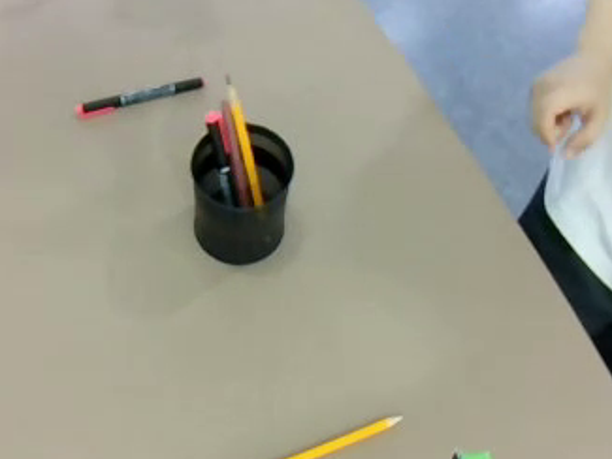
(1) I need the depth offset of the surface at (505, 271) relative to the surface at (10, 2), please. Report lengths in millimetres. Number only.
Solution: -108
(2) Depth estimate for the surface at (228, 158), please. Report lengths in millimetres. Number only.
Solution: 552
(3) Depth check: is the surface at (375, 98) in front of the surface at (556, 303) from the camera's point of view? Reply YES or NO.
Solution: NO
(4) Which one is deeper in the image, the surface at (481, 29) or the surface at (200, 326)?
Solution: surface at (481, 29)
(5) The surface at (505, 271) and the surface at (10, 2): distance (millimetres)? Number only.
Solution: 631
